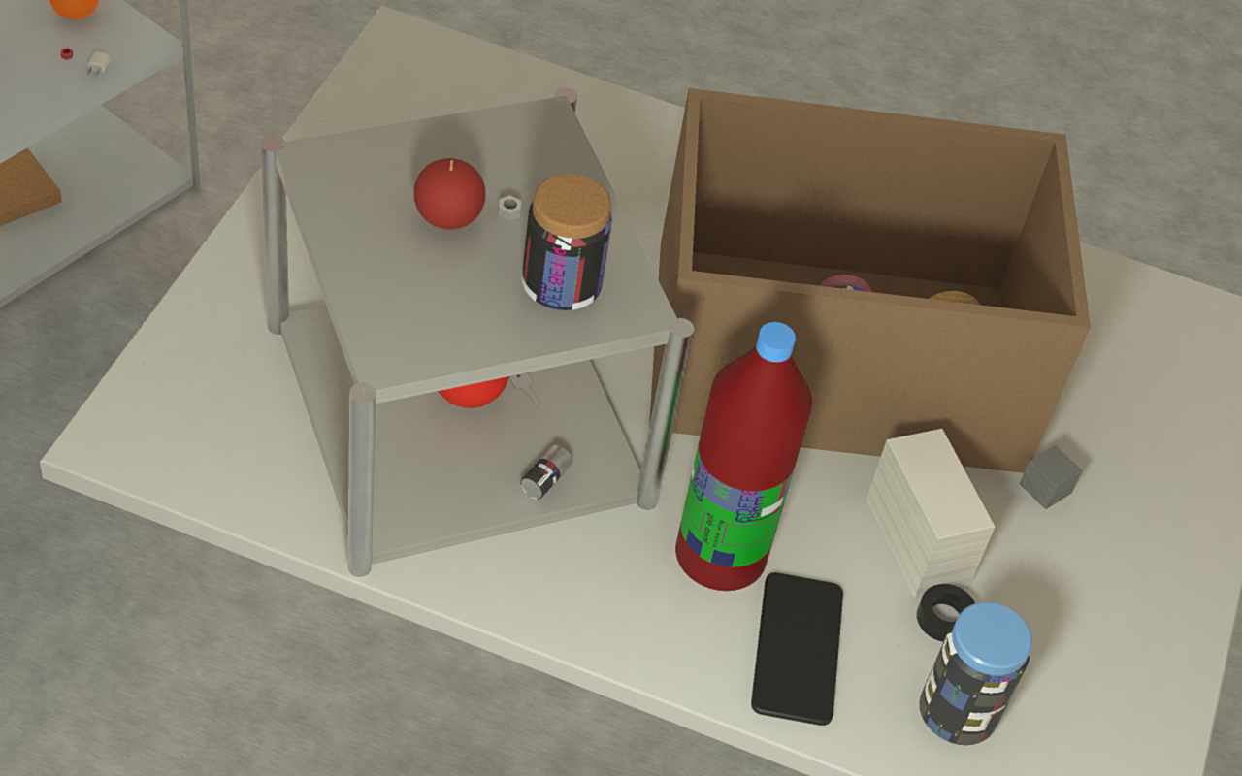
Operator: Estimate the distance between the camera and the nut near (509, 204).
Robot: Around 6 ft.
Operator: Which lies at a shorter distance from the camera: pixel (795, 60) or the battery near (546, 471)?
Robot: The battery near (546, 471), by the look of it.
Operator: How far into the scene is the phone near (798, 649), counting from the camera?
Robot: 6 ft.
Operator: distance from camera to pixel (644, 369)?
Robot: That's 7 ft.
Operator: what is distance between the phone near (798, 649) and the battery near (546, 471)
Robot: Close to 1 ft.
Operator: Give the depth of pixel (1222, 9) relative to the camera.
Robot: 12 ft from the camera.
